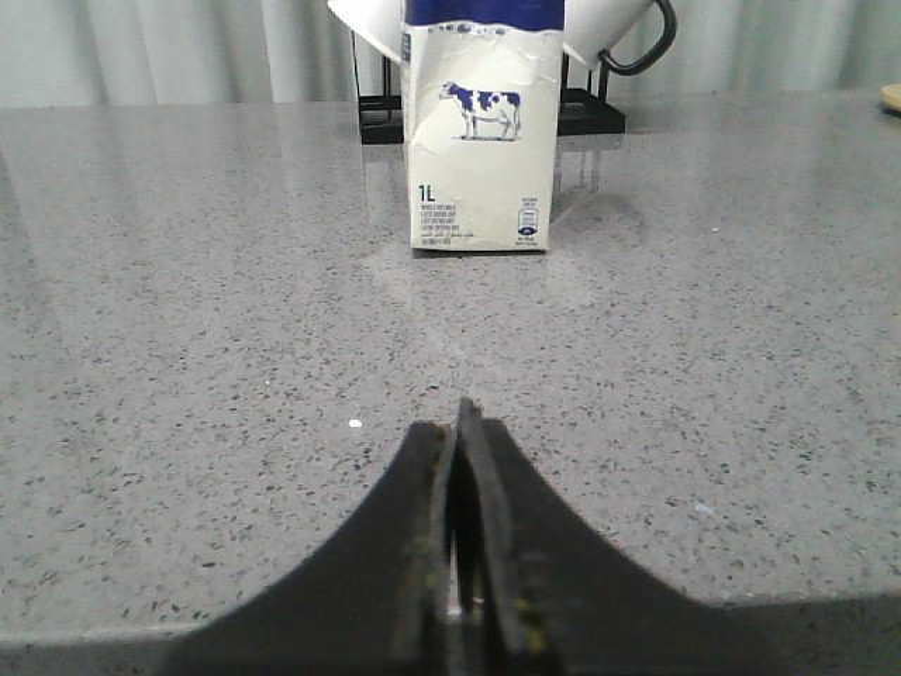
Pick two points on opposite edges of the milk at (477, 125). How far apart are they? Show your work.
True size ≈ 7.2 cm
Edge pixels: (404, 125), (555, 125)
Size in pixels = 555 - 404 = 151 px
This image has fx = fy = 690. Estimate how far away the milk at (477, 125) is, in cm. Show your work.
Depth = focal length · true size / size in pixels = 690 · 7.2 / 151 = 32.9 cm
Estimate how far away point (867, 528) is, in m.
0.19
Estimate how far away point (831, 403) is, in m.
0.24
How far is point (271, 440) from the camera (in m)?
0.23
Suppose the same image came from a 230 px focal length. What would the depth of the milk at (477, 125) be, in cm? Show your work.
Depth = focal length · true size / size in pixels = 230 · 7.2 / 151 = 11.0 cm
